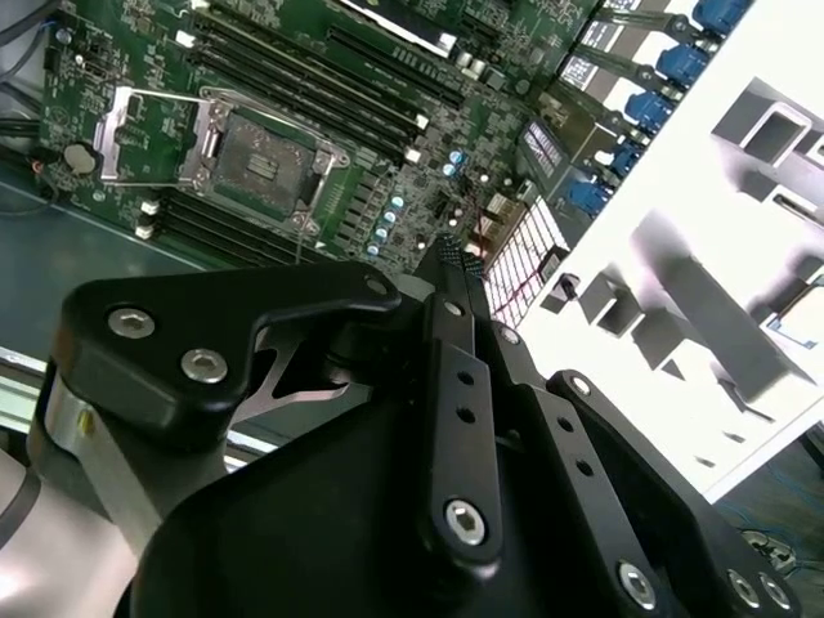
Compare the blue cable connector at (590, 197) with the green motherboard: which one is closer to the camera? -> When the blue cable connector at (590, 197) and the green motherboard are compared by distance to the camera, the closer is the blue cable connector.
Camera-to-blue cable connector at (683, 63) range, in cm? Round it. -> Looking through the camera, the blue cable connector at (683, 63) is about 19 cm away.
